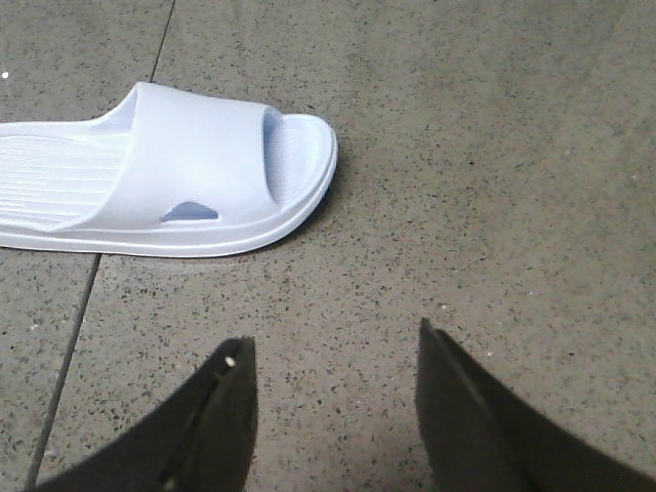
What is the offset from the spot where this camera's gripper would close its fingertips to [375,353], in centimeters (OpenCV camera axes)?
(2.4, 3.2, 15.4)

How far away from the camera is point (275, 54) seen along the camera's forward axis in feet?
1.38

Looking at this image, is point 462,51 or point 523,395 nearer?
point 523,395

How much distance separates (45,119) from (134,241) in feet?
0.47

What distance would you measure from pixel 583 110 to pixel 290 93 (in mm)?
228

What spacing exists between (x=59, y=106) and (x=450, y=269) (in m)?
0.30

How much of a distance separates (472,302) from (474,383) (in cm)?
21.3

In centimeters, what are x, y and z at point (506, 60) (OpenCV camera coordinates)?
(15.4, -14.6, 42.9)

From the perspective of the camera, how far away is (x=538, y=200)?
33.9cm

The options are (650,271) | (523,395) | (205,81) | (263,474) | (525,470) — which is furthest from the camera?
(205,81)

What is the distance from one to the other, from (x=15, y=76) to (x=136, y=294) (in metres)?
0.23

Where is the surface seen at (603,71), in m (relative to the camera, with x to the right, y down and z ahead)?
(0.233, -0.136, 0.427)

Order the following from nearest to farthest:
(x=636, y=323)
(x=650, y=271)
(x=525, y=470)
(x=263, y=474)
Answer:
(x=525, y=470) < (x=263, y=474) < (x=636, y=323) < (x=650, y=271)

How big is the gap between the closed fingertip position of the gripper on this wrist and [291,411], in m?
0.15

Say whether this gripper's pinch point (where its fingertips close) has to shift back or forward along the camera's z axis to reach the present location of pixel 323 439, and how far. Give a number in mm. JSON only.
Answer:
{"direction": "forward", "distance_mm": 127}

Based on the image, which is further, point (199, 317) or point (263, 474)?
point (199, 317)

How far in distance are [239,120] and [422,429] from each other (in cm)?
23.3

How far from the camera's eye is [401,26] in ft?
1.49

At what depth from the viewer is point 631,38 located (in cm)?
45.9

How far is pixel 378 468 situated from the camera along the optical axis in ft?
0.78

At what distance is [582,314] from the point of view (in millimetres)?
290

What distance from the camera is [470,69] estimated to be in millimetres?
420

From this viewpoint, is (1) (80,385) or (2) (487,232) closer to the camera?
(1) (80,385)

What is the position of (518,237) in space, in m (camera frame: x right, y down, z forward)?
(0.122, 0.002, 0.320)

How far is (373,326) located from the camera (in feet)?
0.92

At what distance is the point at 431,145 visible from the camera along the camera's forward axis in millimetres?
365

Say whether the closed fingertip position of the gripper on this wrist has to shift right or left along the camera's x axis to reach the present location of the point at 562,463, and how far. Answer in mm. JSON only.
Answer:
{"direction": "right", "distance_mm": 27}
